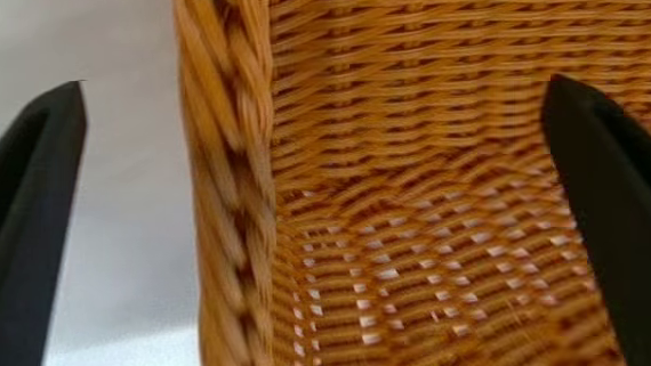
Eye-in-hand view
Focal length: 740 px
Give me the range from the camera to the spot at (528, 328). 214 mm
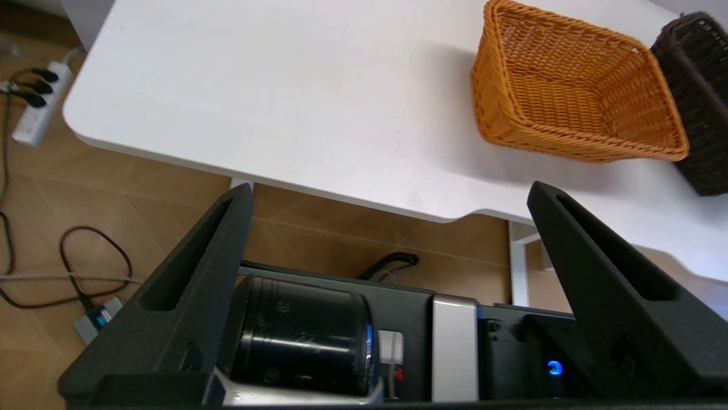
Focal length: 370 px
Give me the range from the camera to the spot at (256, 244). 1025 mm
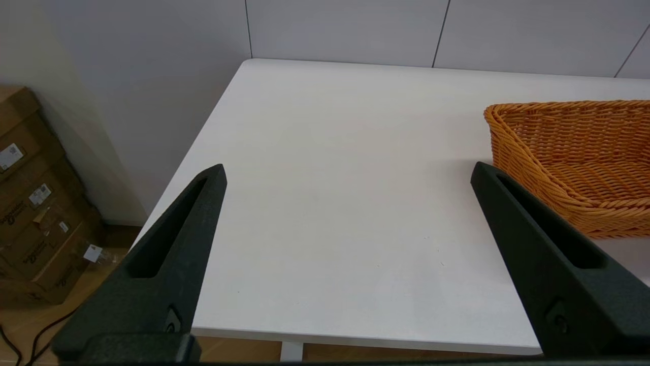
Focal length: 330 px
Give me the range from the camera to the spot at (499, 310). 301 mm
